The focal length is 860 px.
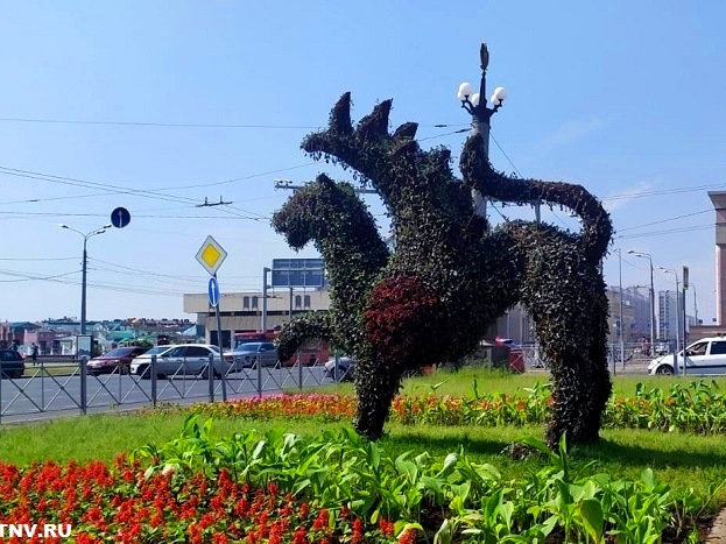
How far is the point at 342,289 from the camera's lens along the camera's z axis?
9141 mm

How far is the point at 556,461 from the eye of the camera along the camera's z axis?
545 cm

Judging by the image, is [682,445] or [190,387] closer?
[682,445]

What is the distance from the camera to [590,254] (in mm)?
8055

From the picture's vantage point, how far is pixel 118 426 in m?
11.6

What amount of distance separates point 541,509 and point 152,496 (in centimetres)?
276

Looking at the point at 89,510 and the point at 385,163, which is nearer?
the point at 89,510

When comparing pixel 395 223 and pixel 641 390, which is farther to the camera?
pixel 641 390

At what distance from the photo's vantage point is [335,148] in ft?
30.7

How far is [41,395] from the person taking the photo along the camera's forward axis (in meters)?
16.6

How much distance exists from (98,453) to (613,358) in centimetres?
2463

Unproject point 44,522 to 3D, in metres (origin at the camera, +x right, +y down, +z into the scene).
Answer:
(-2.11, 1.66, 5.68)

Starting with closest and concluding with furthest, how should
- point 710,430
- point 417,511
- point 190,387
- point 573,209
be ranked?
1. point 417,511
2. point 573,209
3. point 710,430
4. point 190,387

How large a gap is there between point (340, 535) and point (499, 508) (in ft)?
3.29

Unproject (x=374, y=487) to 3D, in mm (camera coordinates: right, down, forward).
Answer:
(73, 1348, 5351)

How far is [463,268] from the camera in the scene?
8340 mm

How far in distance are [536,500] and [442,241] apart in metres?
3.70

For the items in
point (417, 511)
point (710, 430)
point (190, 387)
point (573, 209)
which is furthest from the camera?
point (190, 387)

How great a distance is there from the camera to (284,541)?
4.98 m

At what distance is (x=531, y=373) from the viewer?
24.9m

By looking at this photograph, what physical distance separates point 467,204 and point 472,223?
325 mm

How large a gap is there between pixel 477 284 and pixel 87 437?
5.28 meters

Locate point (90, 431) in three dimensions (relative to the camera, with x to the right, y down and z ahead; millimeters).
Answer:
(-3536, 2070, 11106)
